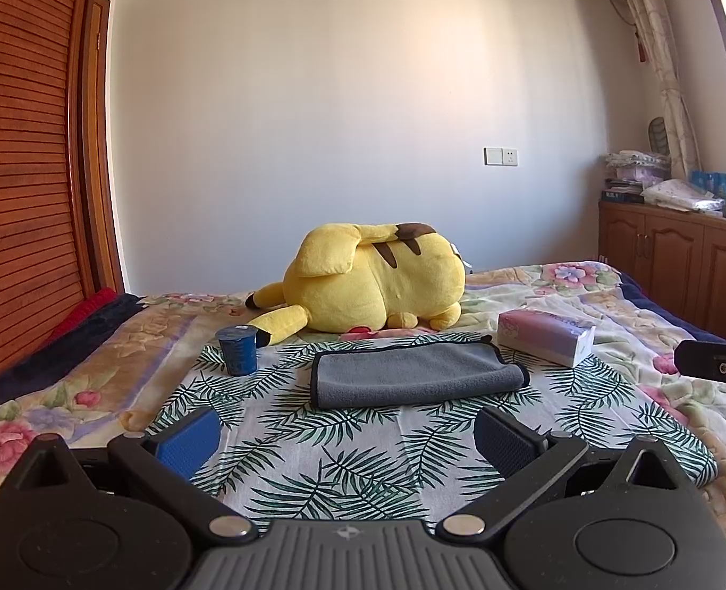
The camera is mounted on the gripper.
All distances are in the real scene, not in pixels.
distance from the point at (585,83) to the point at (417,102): 1.0 m
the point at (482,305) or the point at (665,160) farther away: The point at (665,160)
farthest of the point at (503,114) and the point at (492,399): The point at (503,114)
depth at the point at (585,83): 1.6 m
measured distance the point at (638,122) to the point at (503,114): 0.9 m
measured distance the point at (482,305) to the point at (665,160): 1.5 m
